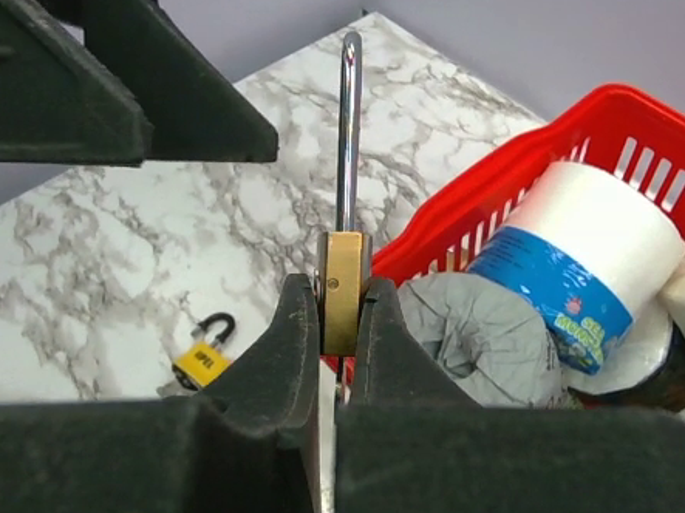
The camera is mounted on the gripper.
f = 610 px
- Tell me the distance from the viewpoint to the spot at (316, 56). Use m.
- About 0.859 m from the camera.
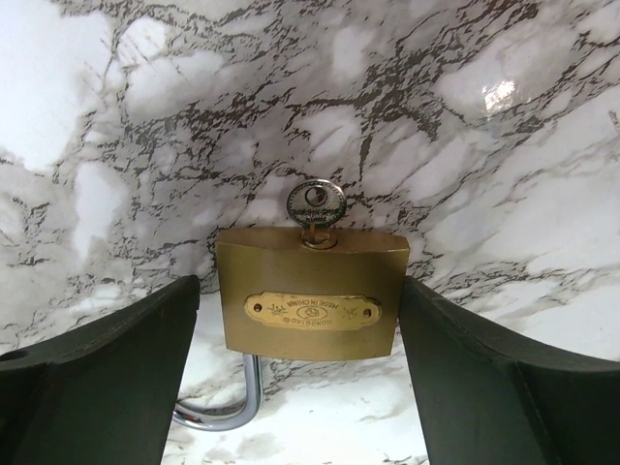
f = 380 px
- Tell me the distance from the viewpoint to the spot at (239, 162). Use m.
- About 0.129 m from the camera.
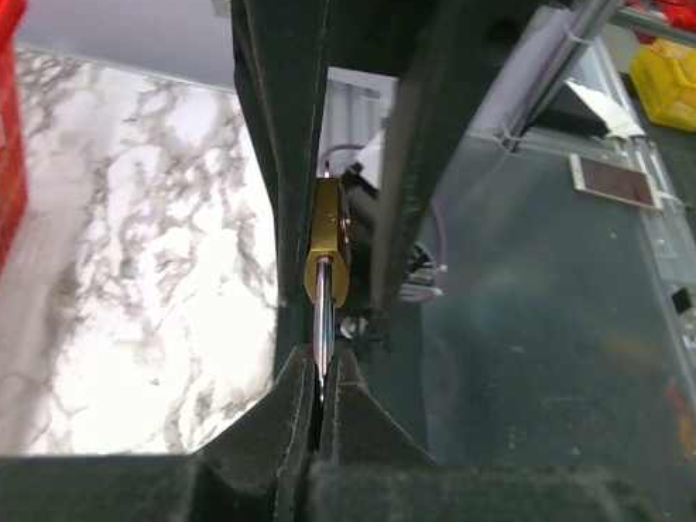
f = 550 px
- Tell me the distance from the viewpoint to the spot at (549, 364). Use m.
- About 0.643 m from the camera.
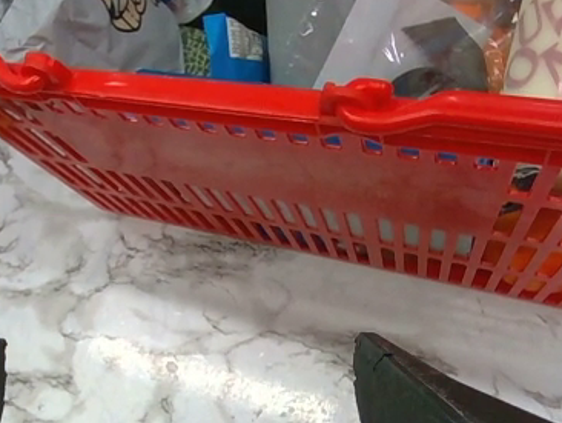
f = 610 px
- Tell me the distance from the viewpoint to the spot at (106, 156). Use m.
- About 0.376 m from the camera.
